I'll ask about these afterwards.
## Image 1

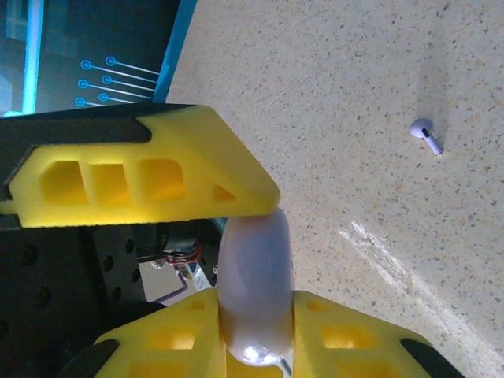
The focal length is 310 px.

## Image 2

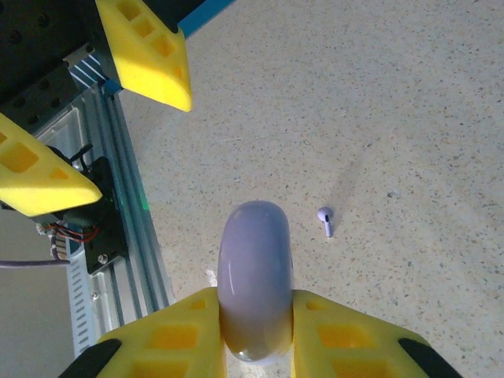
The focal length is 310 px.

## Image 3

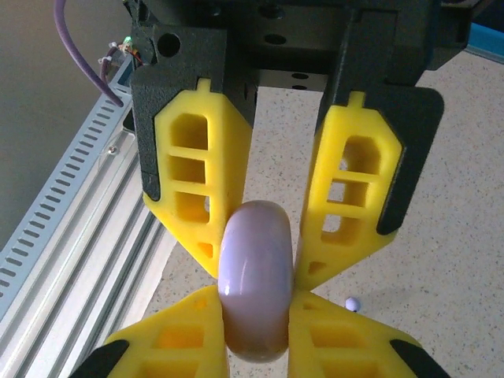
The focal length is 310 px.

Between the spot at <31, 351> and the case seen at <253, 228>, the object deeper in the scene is the spot at <31, 351>.
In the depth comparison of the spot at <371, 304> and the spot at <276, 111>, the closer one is the spot at <371, 304>.
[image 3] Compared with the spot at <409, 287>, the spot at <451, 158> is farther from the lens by 6.3 cm.
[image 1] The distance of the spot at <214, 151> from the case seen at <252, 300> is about 3.8 cm.
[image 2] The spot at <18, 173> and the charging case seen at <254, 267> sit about 10.4 cm from each other.
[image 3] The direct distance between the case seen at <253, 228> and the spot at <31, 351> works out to 34.9 cm.
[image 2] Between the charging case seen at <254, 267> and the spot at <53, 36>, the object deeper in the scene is the spot at <53, 36>.
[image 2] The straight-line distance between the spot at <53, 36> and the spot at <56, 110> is 4.5 cm.
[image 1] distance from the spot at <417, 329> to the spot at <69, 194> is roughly 28.2 cm
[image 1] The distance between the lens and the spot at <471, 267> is 22.8 cm.
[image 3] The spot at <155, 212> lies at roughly 9.4 cm from the camera.
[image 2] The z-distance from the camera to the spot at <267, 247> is 8.1 cm.
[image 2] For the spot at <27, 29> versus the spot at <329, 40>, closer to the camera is the spot at <27, 29>.
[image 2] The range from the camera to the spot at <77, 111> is 64.5 cm.
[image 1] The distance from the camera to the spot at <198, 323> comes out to 7.0 cm.
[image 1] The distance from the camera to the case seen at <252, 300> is 7.6 cm.
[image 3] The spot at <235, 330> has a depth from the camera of 7.8 cm.
